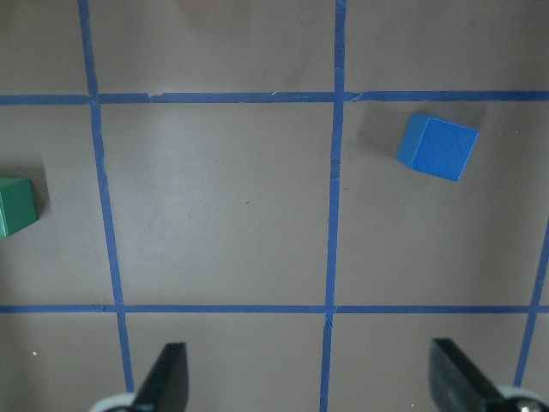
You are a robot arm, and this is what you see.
I want to know how far the surface at <283, 257> is from the camera. Report lengths in cm.
44.7 cm

Find the blue block. Give the pixel, then the depth in cm. If something is missing from the image, reply 'null'.
<437, 145>, 35.7 cm

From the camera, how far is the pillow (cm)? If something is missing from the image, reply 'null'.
null

Can you measure the surface at <491, 247> to the surface at <393, 160> (cm)?
15.2 cm

